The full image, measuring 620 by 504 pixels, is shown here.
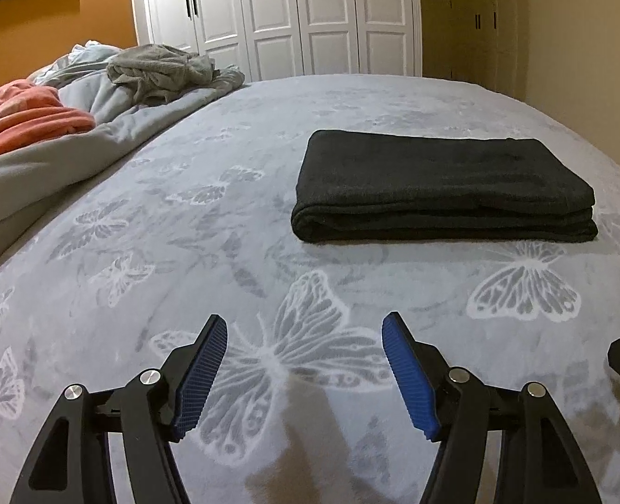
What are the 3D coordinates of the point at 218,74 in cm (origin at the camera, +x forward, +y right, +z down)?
(112.3, -43.5, -84.3)

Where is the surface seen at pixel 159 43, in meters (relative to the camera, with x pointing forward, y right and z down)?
(1.720, -1.296, -1.800)

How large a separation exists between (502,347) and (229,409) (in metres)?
0.159

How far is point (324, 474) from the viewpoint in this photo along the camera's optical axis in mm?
100

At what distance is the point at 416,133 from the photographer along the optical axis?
0.436 m

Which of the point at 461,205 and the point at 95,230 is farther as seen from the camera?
the point at 95,230

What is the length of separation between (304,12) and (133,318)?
2.254m

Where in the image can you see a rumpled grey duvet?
[27, 167]

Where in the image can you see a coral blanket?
(12, 121)

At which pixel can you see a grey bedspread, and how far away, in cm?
[221, 232], 25.2 cm

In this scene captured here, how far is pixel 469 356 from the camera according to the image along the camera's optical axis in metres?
0.137

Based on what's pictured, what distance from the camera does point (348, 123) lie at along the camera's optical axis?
1.651 ft

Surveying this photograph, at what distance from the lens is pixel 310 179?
0.247 m

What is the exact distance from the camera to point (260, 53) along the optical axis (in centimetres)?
179.4

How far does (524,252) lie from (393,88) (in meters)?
0.877

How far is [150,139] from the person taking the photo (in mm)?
628

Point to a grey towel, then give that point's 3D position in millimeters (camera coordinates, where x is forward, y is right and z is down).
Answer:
[161,71], at (878, -605, -736)

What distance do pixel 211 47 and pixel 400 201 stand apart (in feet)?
7.868

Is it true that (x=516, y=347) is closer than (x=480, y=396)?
No

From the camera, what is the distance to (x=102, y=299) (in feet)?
0.636
